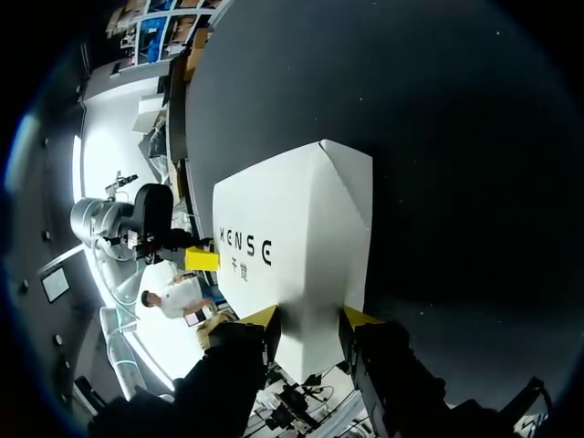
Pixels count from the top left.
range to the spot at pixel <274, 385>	318.5 cm.
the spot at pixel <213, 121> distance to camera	32.0 cm.
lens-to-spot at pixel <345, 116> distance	11.7 cm.
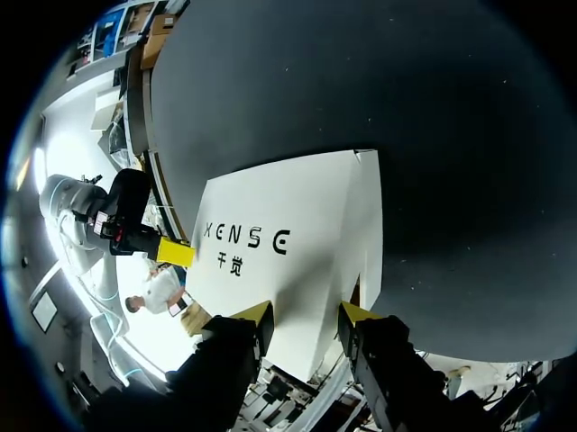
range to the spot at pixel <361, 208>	11.9 cm.
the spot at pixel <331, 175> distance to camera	10.8 cm.
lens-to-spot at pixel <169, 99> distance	29.9 cm.
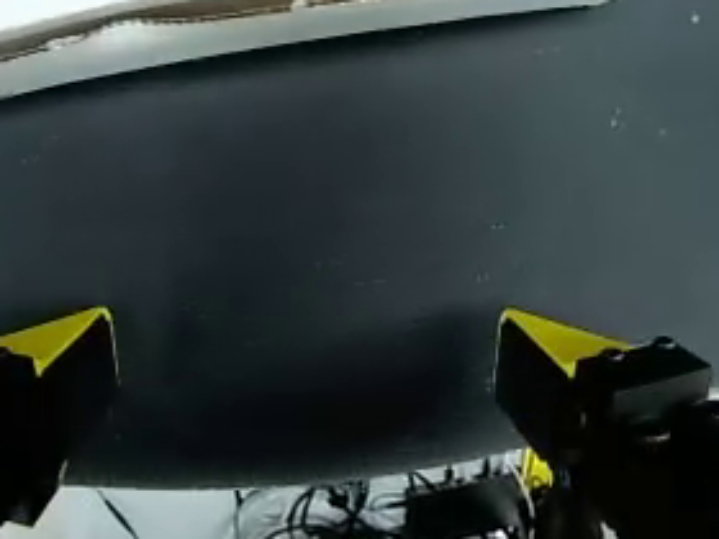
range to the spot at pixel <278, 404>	12.8 cm.
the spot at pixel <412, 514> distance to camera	87.9 cm.
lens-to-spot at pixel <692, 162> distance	13.6 cm.
